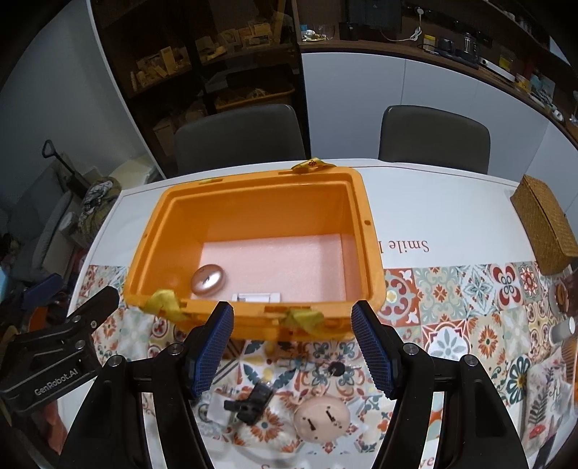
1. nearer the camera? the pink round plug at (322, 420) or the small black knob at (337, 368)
The pink round plug
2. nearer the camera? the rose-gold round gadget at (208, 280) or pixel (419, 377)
Pixel (419, 377)
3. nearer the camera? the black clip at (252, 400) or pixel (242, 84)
The black clip at (252, 400)
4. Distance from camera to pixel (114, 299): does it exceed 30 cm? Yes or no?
No
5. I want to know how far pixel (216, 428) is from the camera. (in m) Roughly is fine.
0.24 m
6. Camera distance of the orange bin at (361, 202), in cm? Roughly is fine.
24 cm
